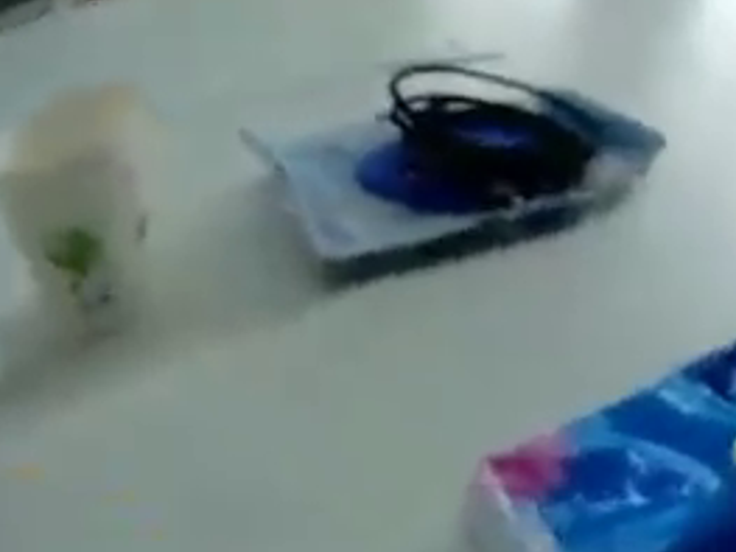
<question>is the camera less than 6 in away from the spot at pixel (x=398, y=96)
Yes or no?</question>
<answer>no</answer>
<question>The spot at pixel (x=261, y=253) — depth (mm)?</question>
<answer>266 mm.</answer>
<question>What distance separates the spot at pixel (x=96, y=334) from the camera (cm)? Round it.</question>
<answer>About 23 cm from the camera.</answer>
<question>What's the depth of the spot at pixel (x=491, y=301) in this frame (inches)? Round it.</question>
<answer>It's 9 in away.</answer>
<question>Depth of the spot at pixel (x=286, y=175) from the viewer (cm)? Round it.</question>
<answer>I'd say 28 cm.</answer>
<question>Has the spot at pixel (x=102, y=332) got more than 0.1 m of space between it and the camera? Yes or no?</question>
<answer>yes</answer>
